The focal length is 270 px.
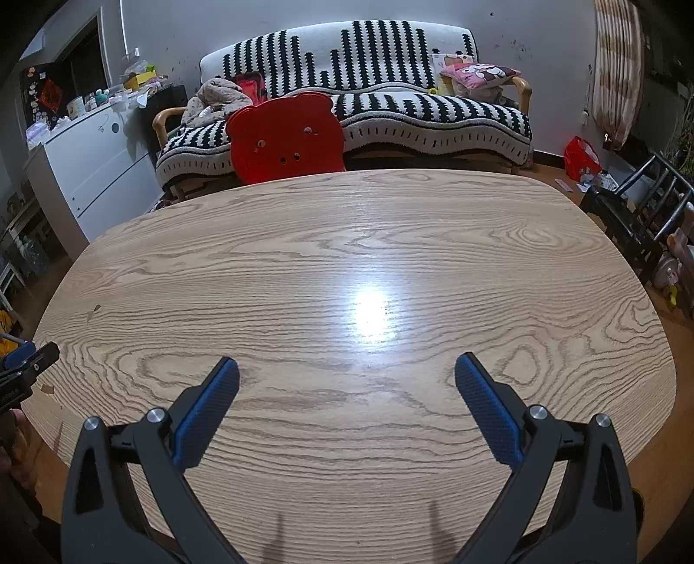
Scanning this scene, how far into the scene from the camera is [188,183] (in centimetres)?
99.3

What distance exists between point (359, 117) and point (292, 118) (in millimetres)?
277

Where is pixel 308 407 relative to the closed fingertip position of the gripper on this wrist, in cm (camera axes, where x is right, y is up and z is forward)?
(-3.3, -6.1, 6.5)

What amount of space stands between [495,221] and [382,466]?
0.339 meters

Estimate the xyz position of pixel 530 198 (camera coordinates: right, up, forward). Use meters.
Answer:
(0.328, 0.156, 0.378)

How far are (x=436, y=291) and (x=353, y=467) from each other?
182 mm

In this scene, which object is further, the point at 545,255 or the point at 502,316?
the point at 545,255

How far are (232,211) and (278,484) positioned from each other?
1.312 ft

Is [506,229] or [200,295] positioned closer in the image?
[200,295]

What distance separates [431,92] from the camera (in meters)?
1.069

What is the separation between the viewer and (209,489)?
143 mm

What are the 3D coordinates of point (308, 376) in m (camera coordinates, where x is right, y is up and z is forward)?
(-0.033, -0.077, 0.212)

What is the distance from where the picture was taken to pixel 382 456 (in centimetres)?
16.3

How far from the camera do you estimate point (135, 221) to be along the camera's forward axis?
1.532 ft

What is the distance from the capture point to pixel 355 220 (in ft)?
1.158

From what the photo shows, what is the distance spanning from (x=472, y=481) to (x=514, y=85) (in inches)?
55.34

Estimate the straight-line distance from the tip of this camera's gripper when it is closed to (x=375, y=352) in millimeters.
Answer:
99

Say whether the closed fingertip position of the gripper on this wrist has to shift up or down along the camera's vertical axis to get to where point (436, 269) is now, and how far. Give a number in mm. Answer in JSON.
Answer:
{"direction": "up", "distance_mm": 53}

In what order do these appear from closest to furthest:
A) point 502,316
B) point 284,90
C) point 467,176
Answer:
point 502,316 → point 467,176 → point 284,90

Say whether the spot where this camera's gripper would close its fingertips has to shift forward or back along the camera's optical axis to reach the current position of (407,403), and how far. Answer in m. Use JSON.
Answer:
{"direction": "forward", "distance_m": 0.060}

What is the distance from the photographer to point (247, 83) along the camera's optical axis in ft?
3.438

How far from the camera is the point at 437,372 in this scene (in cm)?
20.4

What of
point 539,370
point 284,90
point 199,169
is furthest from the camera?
point 284,90

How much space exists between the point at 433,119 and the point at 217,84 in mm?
1122

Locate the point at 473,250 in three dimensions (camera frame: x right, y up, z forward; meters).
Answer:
(0.153, 0.042, 0.298)

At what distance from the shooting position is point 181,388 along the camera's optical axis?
0.206 metres

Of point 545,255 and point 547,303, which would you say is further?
point 545,255
